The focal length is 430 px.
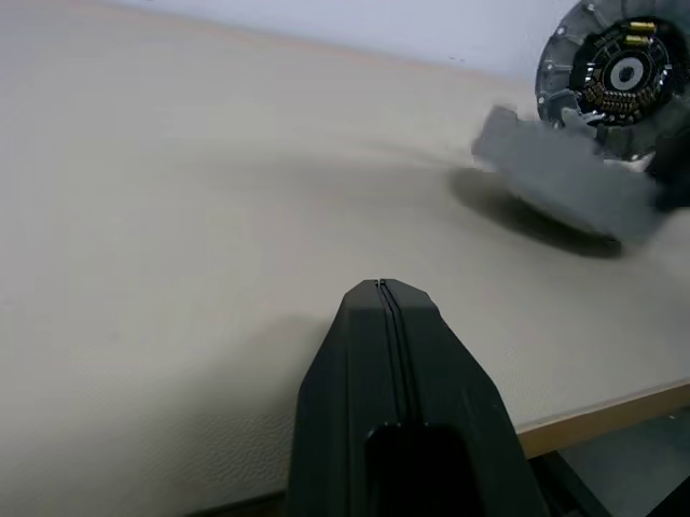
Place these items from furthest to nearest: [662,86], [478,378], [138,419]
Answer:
[662,86]
[138,419]
[478,378]

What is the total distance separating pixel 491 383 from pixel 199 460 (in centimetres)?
6.1

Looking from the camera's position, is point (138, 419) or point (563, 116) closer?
point (138, 419)

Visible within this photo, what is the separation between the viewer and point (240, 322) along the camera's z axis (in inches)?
4.66

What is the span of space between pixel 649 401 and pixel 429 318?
106mm

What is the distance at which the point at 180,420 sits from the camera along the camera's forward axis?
9.3 centimetres

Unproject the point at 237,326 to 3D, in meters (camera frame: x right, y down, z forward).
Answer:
(-0.032, 0.019, 0.117)

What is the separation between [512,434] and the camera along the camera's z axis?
0.060 m

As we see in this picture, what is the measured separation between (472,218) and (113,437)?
17.4 cm

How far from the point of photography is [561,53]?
0.201m

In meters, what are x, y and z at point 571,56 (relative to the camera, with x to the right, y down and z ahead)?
(0.102, -0.095, 0.198)

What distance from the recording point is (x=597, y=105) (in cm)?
19.6

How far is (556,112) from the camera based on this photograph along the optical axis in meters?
0.207

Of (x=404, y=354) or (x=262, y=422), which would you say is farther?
(x=262, y=422)

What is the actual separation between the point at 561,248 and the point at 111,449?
0.198 meters

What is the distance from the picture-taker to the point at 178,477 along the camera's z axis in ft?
0.272

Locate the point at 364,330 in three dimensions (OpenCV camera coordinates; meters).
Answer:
(0.002, 0.012, 0.070)

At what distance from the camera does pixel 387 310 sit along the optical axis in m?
0.074

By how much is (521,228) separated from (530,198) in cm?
2.3

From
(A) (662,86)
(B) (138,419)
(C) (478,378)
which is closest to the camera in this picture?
(C) (478,378)

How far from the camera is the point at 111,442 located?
0.086 m

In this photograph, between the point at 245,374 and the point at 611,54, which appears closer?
the point at 245,374

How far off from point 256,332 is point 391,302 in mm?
52
